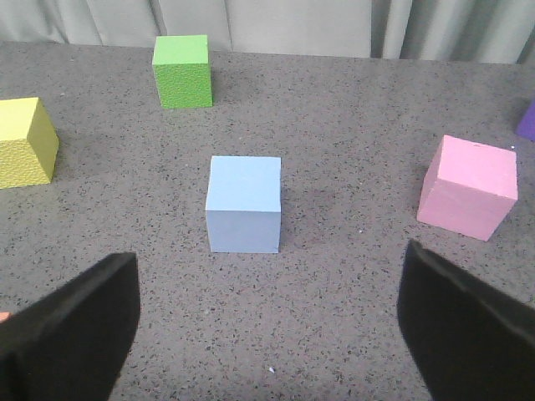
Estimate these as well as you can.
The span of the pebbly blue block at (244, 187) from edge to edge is 2 inches.
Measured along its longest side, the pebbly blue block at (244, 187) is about 3 inches.
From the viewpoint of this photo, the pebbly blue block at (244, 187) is 13 inches away.
